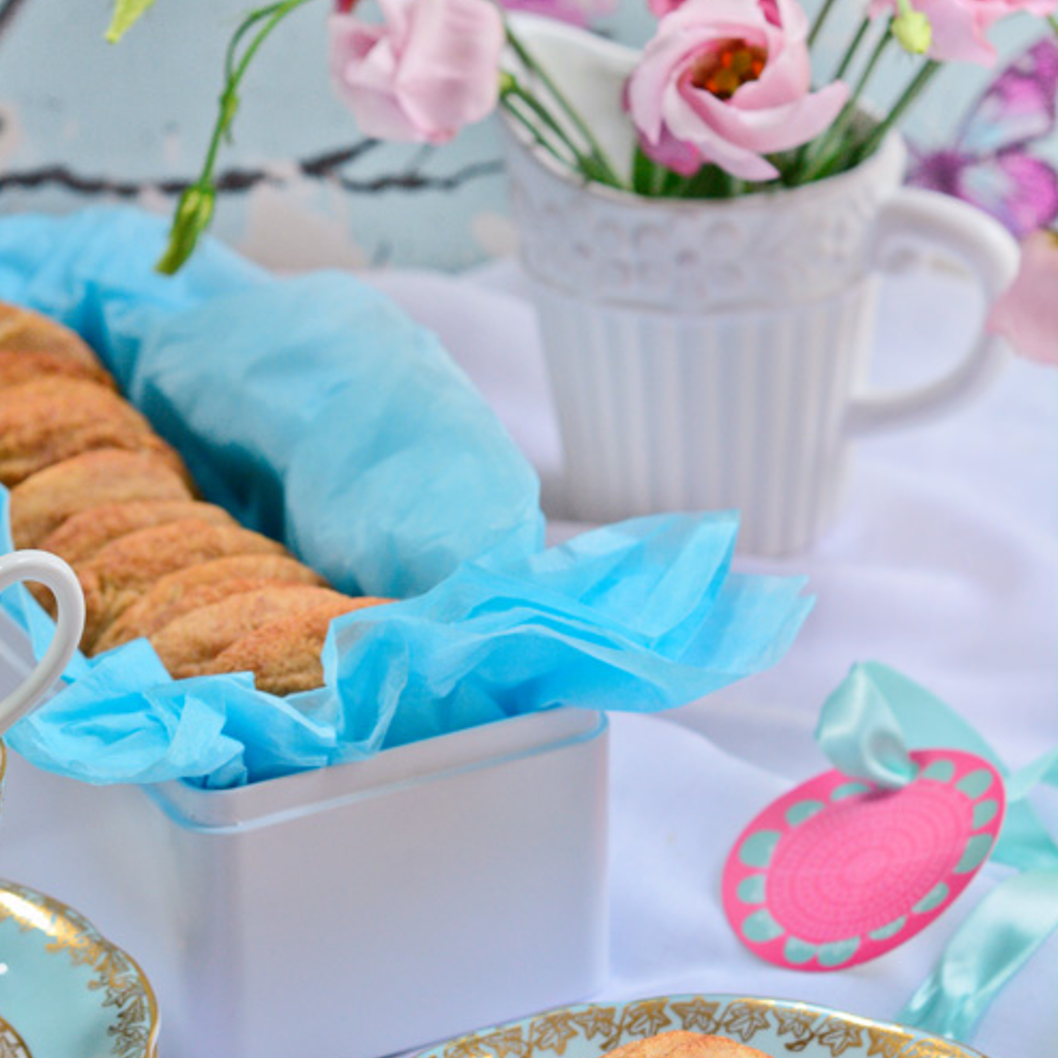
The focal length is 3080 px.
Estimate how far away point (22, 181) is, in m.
1.002
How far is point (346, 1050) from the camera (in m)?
0.631
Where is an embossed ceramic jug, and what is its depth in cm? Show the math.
Position in the image: (724, 318)
Endpoints: (509, 181), (926, 417)
Apparent size = sqrt((926 - 509)**2 + (417 - 181)**2) = 479 px
Real size ~ 12.6 cm
Distance = focal length * real size / apparent size = 3080 * 12.6 / 479 = 81.0 cm
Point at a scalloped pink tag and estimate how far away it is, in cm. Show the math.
Position in the image: (861, 861)
Endpoints: (732, 926), (1005, 790)
Apparent size = sqrt((1005 - 732)**2 + (926 - 790)**2) = 305 px
Real size ~ 6.6 cm
Distance = focal length * real size / apparent size = 3080 * 6.6 / 305 = 66.6 cm
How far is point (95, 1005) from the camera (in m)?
0.608
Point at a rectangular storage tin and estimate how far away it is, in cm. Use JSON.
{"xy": [361, 885], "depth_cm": 62.2}
